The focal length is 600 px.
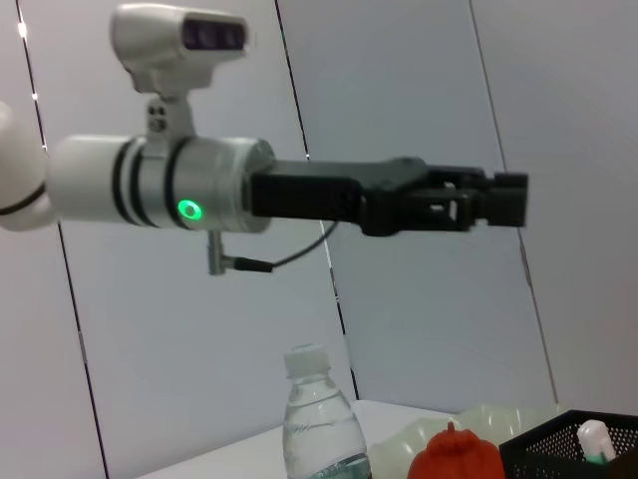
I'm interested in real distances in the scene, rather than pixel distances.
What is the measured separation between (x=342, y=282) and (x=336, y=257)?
0.141 feet

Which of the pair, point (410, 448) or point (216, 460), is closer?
point (410, 448)

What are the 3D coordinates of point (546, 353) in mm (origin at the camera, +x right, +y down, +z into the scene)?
(246, 126, 677)

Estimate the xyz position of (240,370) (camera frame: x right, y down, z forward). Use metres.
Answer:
(-0.132, 0.202, 0.940)

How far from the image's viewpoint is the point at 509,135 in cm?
67.1

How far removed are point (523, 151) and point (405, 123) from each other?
198 millimetres

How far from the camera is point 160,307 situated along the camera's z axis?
0.898 meters

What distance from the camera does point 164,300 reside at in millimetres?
901

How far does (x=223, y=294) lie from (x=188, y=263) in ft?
0.238

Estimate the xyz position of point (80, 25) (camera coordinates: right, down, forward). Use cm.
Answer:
(-35.8, -31.4, 88.9)

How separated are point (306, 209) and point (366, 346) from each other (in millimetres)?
675

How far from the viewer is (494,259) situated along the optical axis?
28.28 inches

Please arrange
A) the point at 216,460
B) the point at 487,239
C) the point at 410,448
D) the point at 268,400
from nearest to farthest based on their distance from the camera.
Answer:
the point at 410,448, the point at 487,239, the point at 216,460, the point at 268,400

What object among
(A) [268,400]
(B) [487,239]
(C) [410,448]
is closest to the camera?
(C) [410,448]

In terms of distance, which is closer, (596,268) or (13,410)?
(596,268)

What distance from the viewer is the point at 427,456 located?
51.3 cm

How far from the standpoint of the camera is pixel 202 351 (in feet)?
3.013

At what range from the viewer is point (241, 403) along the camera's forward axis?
0.935 meters

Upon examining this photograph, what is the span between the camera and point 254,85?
3.294 ft

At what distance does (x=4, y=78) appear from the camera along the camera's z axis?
0.836m

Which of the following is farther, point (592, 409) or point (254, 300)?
point (254, 300)

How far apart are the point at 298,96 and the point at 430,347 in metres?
0.478

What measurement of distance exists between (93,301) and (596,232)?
0.655 metres
